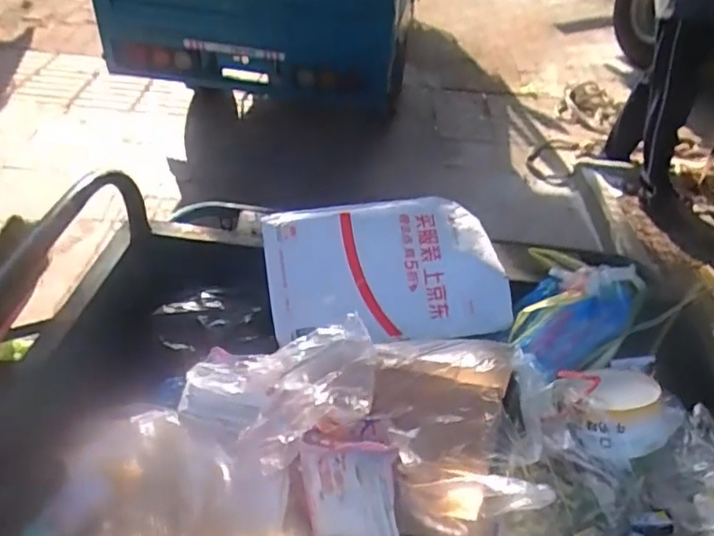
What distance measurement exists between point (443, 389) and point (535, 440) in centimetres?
15.0

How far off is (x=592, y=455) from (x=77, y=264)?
2.15 metres

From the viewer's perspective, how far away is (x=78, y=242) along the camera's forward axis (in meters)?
2.54

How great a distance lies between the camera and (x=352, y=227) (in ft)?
3.60

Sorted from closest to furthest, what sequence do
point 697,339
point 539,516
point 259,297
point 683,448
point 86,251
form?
point 539,516 → point 683,448 → point 697,339 → point 259,297 → point 86,251

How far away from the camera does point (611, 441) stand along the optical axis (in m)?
0.86

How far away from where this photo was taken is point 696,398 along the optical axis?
3.118ft

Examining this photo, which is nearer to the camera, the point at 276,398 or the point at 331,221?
the point at 276,398

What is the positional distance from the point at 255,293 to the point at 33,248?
386 mm

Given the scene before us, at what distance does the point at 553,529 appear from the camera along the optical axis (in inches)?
31.49

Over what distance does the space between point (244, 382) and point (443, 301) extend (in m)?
0.39

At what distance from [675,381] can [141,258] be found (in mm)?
985

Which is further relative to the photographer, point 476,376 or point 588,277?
point 588,277

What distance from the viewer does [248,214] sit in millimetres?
1195

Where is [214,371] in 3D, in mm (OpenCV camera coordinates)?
(-226, 163, 971)

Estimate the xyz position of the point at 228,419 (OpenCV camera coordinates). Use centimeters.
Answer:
(-20.0, 23.6, 95.5)

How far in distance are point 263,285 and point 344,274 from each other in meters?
0.18

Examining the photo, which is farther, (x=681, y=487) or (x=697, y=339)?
(x=697, y=339)

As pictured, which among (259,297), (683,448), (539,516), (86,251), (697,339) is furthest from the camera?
(86,251)

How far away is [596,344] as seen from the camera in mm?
1014

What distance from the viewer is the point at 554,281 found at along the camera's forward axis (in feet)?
3.50

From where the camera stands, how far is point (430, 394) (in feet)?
2.93

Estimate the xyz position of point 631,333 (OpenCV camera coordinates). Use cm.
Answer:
(47.5, 11.3, 103.9)
